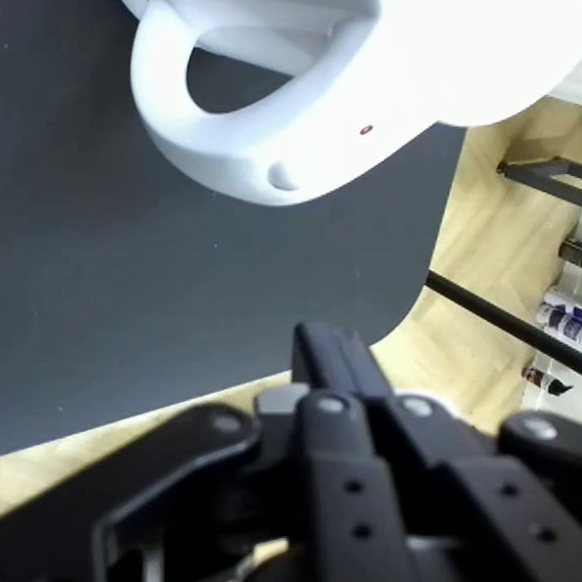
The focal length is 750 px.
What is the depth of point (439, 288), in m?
1.122
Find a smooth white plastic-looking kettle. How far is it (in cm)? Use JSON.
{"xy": [426, 19], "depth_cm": 22.0}
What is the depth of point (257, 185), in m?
0.246
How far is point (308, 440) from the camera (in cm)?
11.5
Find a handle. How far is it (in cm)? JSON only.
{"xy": [258, 152], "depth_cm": 23.5}
